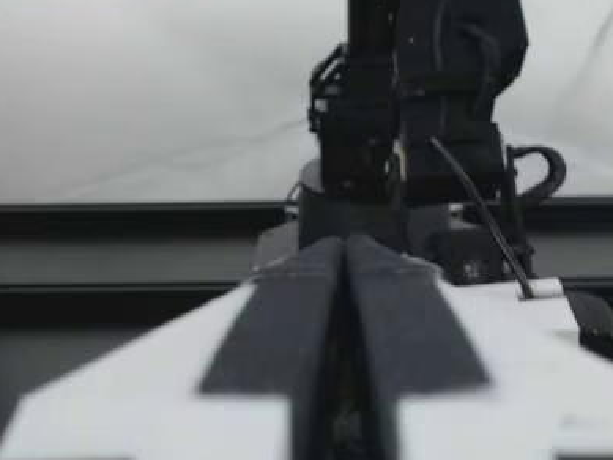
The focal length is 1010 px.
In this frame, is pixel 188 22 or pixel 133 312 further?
pixel 188 22

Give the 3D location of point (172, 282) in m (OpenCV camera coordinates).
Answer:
(-0.108, 0.043, 0.818)

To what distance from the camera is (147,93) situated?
101.1 centimetres

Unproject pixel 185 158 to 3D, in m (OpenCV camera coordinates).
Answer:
(-0.125, -0.074, 1.050)

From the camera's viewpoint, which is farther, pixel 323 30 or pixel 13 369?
pixel 323 30

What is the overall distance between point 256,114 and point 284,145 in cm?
4.6

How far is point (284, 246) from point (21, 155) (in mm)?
325

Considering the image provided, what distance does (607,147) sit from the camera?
1.02 metres

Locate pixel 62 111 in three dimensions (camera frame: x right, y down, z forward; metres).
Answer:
(-0.240, -0.117, 1.002)

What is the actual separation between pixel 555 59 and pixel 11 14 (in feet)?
1.73

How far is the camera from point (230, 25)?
987 millimetres

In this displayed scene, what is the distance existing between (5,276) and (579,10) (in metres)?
0.59

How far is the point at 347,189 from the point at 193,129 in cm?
31.9

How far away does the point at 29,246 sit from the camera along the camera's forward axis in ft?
3.03

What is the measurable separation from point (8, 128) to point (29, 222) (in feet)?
0.35

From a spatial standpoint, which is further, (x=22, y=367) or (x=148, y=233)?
(x=148, y=233)

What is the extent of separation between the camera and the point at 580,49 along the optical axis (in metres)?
0.99

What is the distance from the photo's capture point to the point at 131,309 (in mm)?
805

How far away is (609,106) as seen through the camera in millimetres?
1007

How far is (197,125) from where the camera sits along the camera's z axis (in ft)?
3.40

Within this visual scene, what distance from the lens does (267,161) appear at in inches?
41.80
